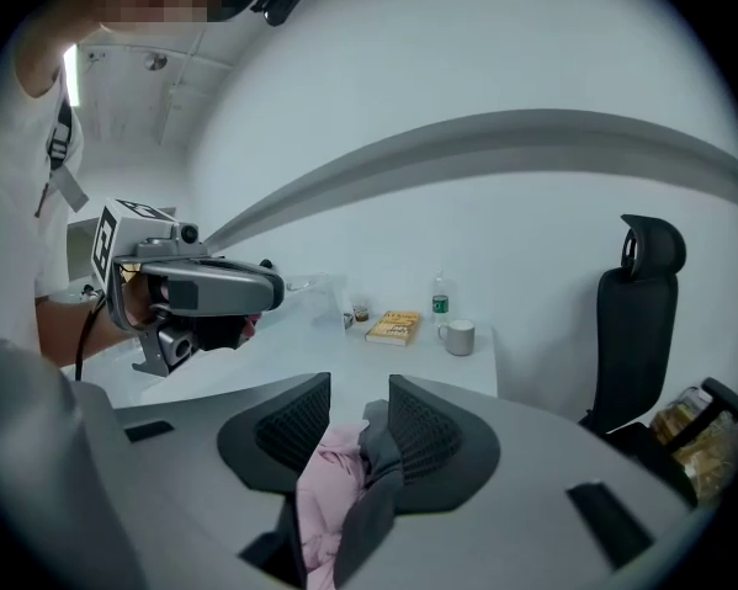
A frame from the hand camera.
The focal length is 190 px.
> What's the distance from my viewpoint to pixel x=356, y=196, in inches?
32.2 in
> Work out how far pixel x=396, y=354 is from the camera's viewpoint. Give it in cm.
61.3 cm
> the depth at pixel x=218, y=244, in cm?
178.6 cm
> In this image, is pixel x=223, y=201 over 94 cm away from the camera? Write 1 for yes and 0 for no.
1
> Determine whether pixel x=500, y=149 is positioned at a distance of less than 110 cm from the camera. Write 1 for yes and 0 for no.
1
